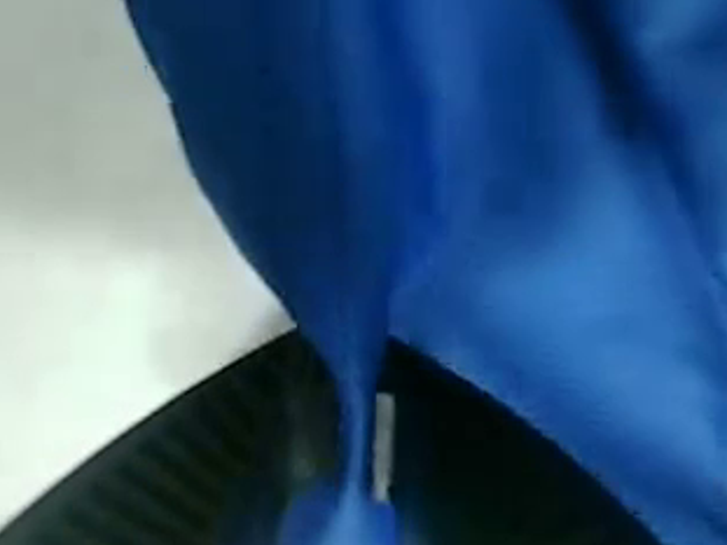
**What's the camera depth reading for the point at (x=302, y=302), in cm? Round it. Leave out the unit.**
13

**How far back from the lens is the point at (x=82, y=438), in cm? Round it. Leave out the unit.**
15

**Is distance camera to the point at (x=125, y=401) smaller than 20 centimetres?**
Yes

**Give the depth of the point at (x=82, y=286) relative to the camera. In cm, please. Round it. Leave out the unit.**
14

